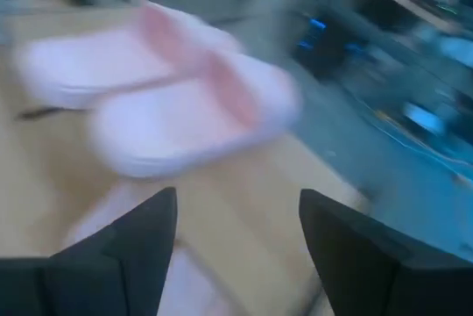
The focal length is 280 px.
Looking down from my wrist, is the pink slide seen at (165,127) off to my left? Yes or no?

Yes

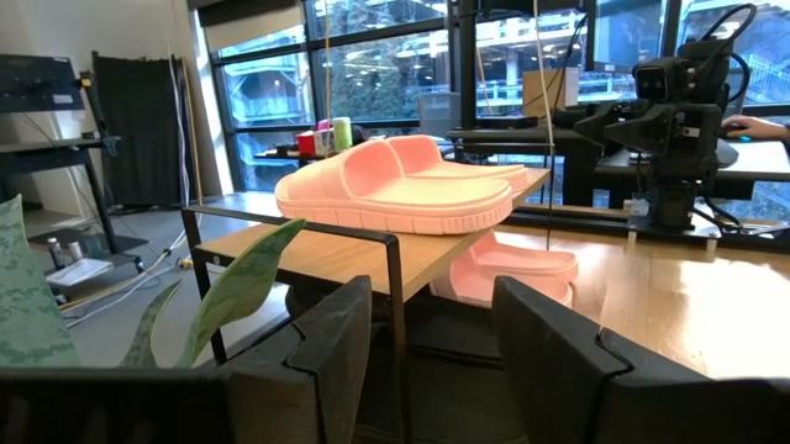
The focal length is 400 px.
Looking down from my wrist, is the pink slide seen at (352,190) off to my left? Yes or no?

Yes

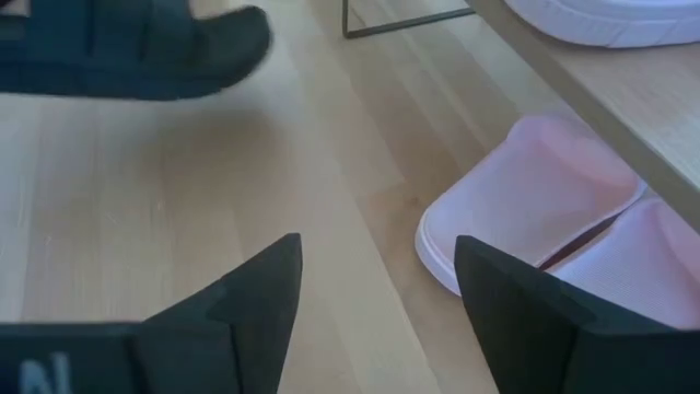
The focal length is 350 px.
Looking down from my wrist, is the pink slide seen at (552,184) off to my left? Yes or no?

No

